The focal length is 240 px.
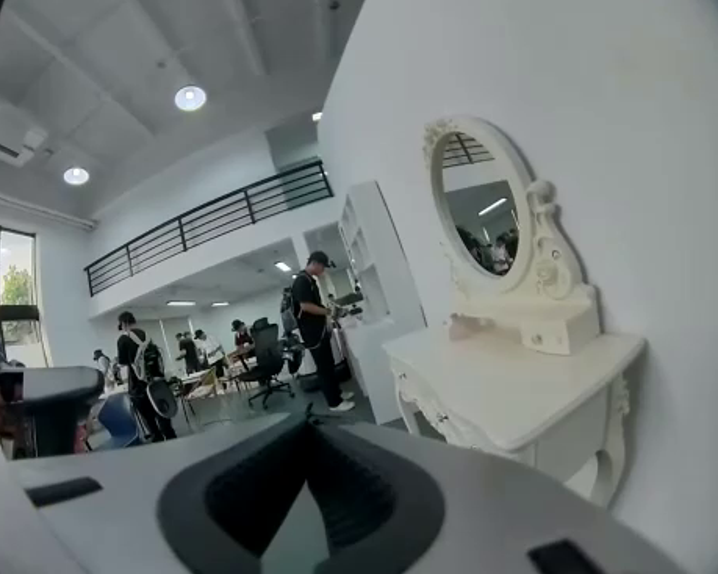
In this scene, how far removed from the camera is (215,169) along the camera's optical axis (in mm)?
3932

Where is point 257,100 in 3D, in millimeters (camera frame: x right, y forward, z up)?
(-1819, 3731, 3745)

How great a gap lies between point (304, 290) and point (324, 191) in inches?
105.19

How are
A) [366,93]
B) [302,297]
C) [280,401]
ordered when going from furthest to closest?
[280,401], [302,297], [366,93]

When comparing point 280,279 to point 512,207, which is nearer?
point 512,207

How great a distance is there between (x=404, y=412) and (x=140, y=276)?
5.267 m

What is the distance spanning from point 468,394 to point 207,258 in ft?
14.544

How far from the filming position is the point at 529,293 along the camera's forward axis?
27.79 inches

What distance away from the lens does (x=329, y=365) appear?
2.176 m

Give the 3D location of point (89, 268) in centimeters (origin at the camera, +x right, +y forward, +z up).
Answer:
(-604.8, 328.5, 54.1)

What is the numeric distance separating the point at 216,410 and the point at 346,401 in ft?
6.536

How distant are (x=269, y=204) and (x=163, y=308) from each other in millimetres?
3721

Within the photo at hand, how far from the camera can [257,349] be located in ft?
9.579

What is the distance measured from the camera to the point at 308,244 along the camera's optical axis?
159.79 inches

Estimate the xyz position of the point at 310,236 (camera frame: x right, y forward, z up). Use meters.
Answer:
(-0.838, 4.091, 0.897)

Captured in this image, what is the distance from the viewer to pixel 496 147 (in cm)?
62.4

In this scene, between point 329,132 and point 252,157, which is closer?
point 329,132

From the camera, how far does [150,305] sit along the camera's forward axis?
4143mm

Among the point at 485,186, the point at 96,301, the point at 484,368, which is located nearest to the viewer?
the point at 484,368

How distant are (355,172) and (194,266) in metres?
3.361

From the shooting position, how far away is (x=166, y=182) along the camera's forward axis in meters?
3.753

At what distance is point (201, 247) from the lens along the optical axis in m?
3.712

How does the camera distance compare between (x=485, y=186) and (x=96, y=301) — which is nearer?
(x=485, y=186)
